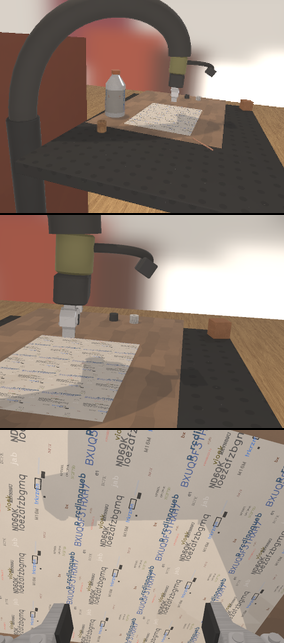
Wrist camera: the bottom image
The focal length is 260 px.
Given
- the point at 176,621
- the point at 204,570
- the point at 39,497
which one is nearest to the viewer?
the point at 39,497

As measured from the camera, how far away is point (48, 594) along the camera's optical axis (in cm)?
21.2

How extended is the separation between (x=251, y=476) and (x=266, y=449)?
0.055 feet

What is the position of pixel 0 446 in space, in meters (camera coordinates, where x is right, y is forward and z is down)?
(-0.082, 0.149, -0.052)

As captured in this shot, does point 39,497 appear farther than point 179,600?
No

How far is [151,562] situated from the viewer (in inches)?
7.79

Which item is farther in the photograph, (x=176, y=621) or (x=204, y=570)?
(x=176, y=621)

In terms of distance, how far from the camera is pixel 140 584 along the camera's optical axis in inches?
8.25

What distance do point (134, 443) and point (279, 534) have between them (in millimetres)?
123

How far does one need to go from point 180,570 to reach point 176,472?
7.9 cm

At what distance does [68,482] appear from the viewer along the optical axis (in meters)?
0.162

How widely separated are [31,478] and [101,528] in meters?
0.054

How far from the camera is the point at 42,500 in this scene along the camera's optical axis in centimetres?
16.8

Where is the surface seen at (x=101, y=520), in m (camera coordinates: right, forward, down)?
(-0.028, 0.177, -0.011)

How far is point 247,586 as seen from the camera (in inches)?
8.44

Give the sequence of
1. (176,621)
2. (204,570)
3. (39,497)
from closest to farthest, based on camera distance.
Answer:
(39,497) → (204,570) → (176,621)

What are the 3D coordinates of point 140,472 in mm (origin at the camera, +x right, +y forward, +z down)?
(-1, 160, -40)

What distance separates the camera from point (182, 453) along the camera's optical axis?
155 millimetres

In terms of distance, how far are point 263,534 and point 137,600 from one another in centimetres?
11.2

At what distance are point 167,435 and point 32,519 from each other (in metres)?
0.104

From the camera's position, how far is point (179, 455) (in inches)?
6.12

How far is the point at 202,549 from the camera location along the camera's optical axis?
0.193m

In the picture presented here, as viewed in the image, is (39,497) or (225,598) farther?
(225,598)
